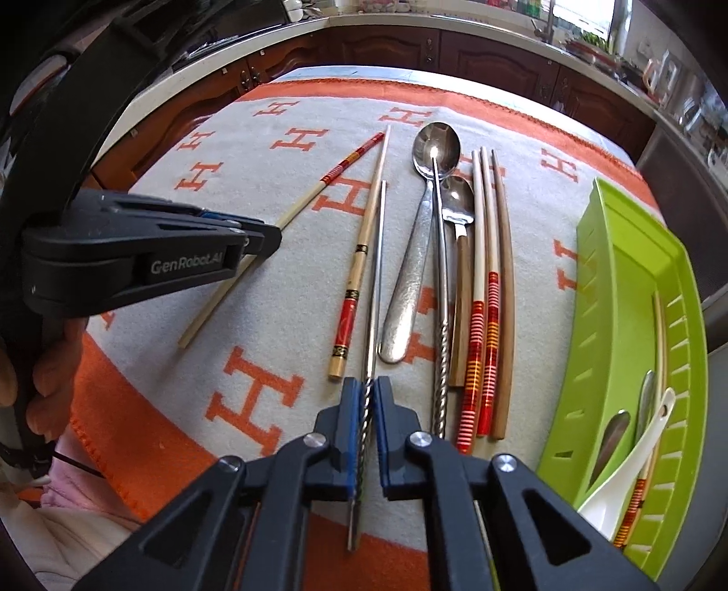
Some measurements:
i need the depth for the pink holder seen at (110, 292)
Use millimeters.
I can't spot any pink holder.
Point to a patterned bamboo chopstick, then give the depth in millimeters.
(360, 273), 153 millimetres
What's the depth to the large metal spoon (millimeters)?
Looks like 185 millimetres.
Locate a small spoon and estimate the distance from the camera (millimeters).
(457, 196), 171 millimetres
